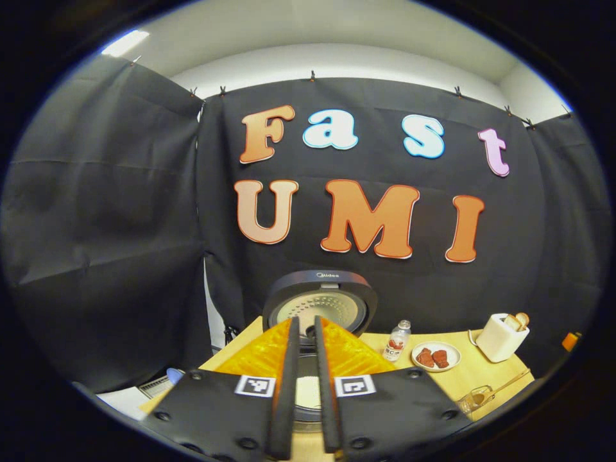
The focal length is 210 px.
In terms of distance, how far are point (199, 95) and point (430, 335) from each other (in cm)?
189.6

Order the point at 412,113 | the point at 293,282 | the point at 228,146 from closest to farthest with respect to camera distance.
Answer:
the point at 293,282 → the point at 412,113 → the point at 228,146

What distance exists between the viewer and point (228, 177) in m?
0.923

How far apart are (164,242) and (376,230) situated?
89.0 centimetres

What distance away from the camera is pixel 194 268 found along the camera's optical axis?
913 mm

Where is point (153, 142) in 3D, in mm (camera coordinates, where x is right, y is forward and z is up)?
(-677, 627, 450)

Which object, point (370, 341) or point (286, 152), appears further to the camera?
point (286, 152)

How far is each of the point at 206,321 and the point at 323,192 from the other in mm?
1056

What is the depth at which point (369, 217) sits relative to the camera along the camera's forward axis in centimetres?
74.8

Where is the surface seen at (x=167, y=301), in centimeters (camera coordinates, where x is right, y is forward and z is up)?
(-64.6, 72.7, -36.5)

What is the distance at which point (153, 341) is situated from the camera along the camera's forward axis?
23.60 inches

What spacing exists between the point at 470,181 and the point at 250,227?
3.313ft

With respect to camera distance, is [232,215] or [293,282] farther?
[232,215]

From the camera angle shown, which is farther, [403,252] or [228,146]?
[228,146]

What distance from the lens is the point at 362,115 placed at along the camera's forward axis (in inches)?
28.43

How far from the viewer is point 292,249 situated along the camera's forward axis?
855 millimetres

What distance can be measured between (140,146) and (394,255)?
3.812ft

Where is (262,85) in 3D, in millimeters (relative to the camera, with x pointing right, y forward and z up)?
(-233, 804, 881)

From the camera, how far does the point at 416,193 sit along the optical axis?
2.300 ft

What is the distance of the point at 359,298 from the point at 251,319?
3.077ft

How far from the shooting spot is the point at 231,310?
1041 mm

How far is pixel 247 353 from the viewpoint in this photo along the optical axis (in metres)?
0.086

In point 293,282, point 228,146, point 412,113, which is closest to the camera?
point 293,282
